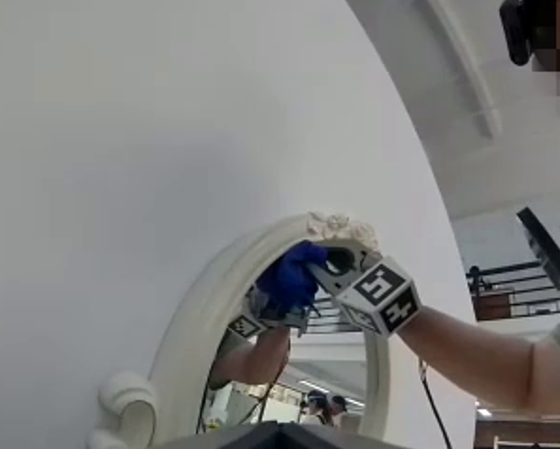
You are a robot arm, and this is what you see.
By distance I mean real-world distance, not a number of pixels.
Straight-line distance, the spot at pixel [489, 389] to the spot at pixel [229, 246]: 48.4 cm.
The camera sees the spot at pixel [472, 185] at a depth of 477.9 cm.
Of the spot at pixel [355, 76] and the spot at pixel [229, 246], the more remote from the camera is the spot at pixel [355, 76].
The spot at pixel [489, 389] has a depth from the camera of 36.0 cm.
